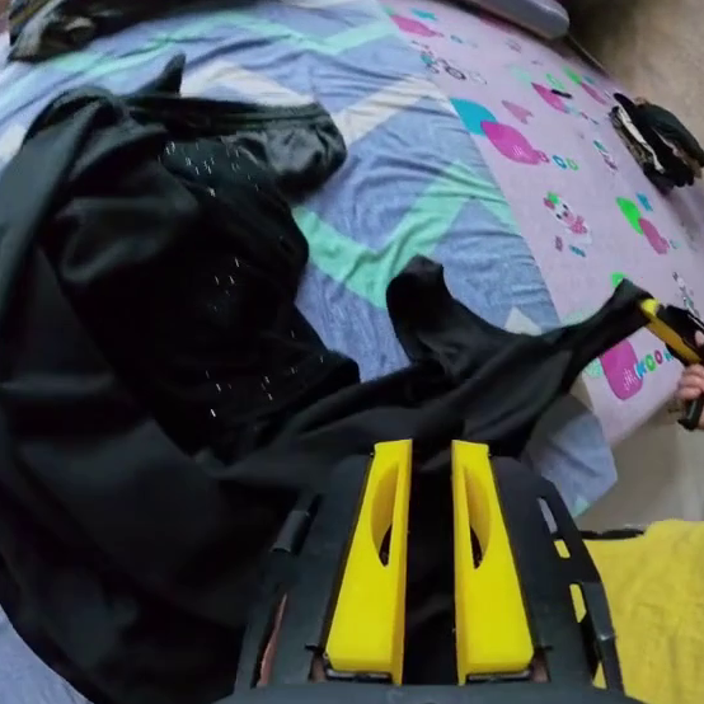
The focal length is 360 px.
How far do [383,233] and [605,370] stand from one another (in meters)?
0.484

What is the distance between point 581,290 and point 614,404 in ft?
0.800

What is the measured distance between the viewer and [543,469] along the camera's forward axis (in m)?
0.385

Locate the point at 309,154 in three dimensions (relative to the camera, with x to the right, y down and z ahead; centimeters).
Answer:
(-6.3, -24.6, 42.8)

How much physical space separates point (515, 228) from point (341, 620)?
1.990 ft

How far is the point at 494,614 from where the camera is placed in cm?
5.4

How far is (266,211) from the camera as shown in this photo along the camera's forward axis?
13.91 inches

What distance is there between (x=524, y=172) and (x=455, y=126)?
0.740 ft

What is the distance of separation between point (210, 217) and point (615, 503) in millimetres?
2037

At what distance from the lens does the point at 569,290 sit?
0.616 metres

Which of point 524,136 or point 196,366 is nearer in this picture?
point 196,366

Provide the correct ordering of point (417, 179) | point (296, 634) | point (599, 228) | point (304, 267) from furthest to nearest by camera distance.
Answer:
point (599, 228), point (417, 179), point (304, 267), point (296, 634)

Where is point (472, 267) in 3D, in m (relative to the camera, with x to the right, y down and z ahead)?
(0.157, -0.121, 0.474)

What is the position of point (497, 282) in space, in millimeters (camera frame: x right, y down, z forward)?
(197, -104, 478)

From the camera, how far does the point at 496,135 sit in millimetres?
743

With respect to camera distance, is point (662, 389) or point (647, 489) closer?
point (662, 389)

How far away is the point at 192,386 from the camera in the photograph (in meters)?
0.292

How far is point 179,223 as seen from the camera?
28.5 cm

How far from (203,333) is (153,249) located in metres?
0.081

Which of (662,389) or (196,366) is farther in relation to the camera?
(662,389)

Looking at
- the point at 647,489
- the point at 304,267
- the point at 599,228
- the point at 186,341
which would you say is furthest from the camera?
the point at 647,489

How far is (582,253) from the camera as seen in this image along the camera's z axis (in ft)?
2.244

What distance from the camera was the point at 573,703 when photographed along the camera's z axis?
0.028m
